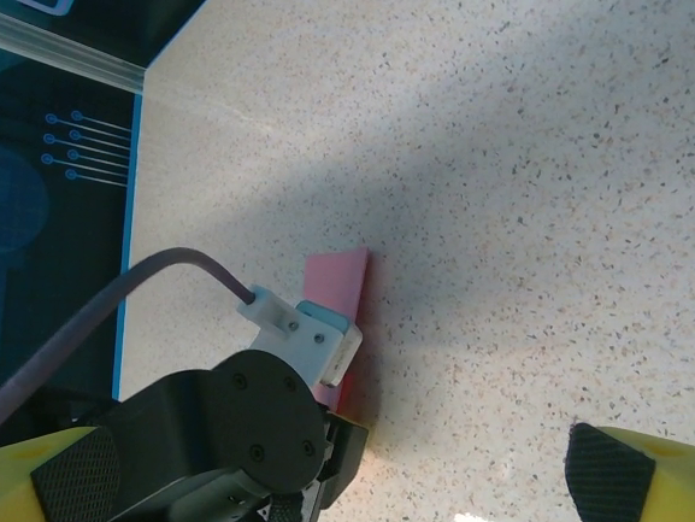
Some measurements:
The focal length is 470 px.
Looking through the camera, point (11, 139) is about 775 mm away.
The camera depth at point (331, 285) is 401 mm.
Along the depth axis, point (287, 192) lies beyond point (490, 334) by 182 mm.
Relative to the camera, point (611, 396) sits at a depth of 234 mm.
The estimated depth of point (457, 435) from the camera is 294 mm.
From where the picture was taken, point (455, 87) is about 330 mm away.
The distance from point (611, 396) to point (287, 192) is 331 mm.
